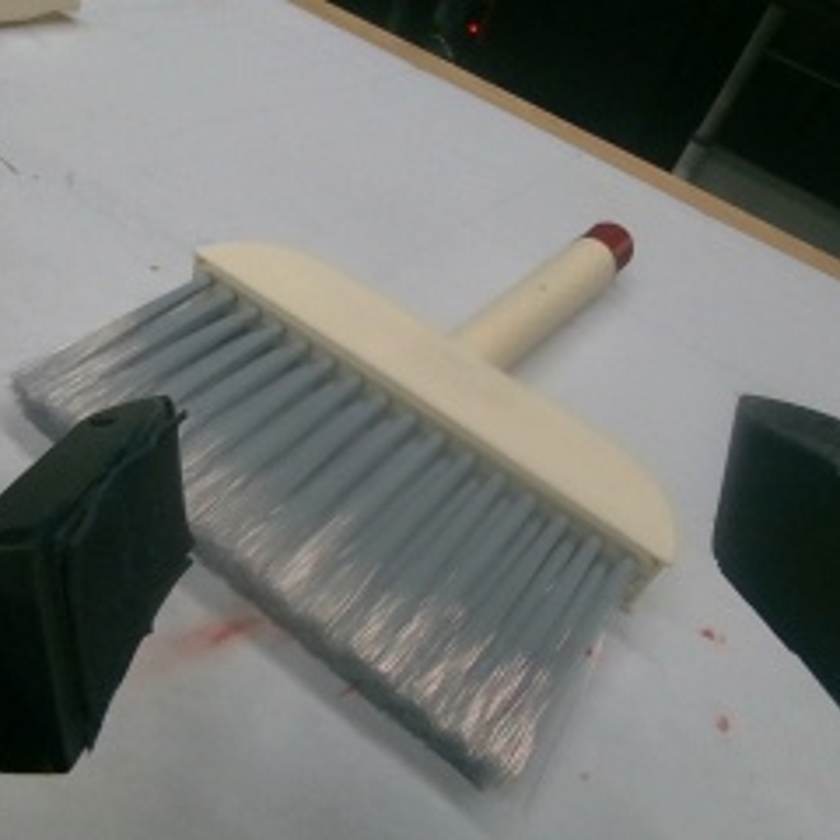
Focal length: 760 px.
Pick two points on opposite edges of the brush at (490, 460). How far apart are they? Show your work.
Actual span ≈ 15.5 cm
Endpoints: (231, 245), (643, 587)
Span in pixels = sqrt((643 - 231)^2 + (587 - 245)^2) = 535 px
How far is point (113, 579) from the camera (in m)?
0.08
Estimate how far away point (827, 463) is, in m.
0.08
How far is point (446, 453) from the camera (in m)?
0.21
